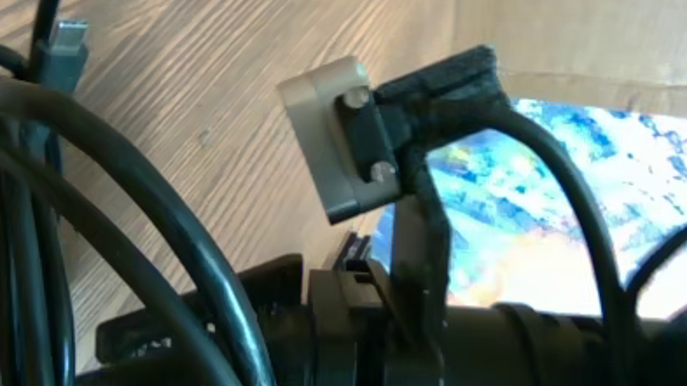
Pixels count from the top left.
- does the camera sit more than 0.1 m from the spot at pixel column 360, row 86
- Yes
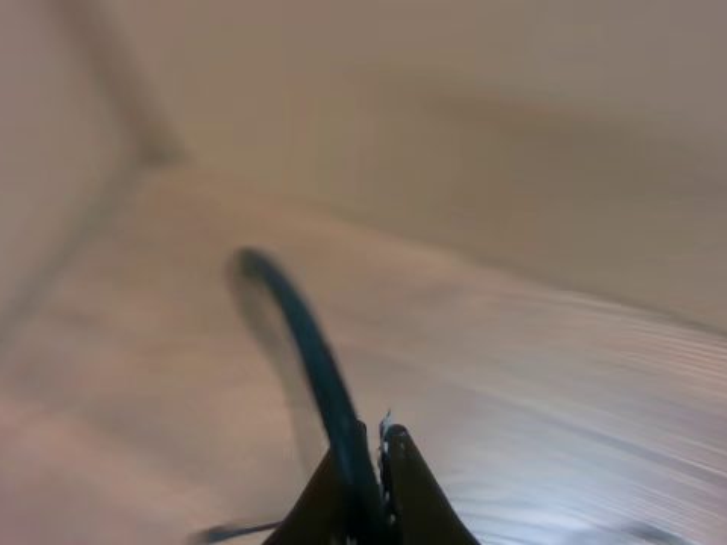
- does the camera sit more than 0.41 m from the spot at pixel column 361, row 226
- Yes
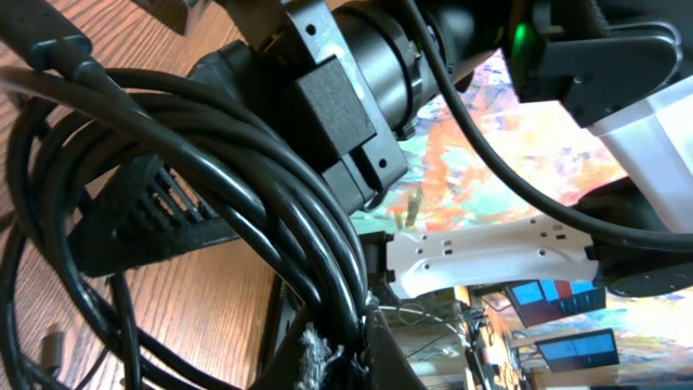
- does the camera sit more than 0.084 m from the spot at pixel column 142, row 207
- Yes
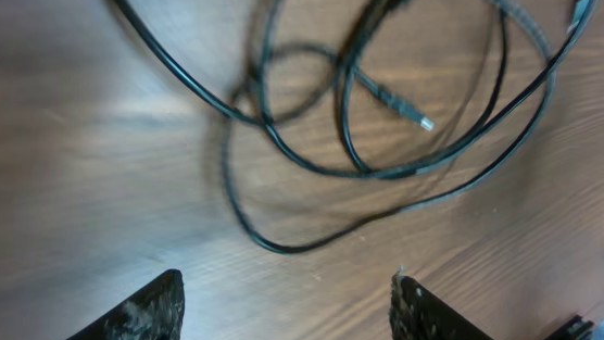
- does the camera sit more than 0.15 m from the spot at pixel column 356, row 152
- Yes
